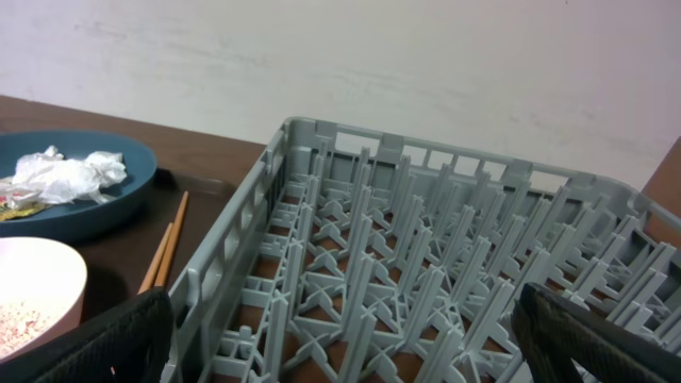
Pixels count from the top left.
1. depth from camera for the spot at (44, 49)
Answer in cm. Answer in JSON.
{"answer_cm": 56.7}
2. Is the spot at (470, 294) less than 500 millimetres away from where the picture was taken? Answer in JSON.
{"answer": true}
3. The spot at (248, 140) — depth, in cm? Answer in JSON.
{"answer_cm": 62.1}
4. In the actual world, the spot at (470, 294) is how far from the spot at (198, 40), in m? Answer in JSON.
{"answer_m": 0.533}
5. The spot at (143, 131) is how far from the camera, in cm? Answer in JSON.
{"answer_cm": 58.0}
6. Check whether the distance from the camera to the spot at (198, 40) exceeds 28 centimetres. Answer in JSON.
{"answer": true}
